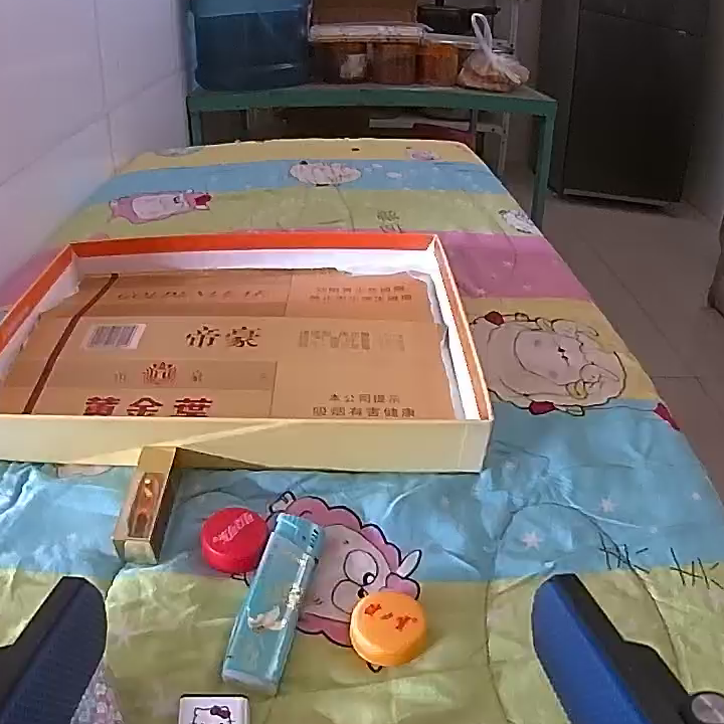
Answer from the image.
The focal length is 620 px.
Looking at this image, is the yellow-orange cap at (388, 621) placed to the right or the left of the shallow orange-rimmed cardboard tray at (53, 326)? Right
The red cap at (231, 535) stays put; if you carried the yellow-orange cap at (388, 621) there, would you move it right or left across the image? Left
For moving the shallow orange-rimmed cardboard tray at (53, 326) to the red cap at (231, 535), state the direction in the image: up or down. Down
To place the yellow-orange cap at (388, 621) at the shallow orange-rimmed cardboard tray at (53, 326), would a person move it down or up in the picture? Up
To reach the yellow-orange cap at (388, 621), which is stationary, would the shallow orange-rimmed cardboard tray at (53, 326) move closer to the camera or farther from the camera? Closer
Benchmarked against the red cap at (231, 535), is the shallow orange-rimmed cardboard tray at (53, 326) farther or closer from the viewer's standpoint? Farther
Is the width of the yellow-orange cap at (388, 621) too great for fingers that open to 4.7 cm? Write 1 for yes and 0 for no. 0
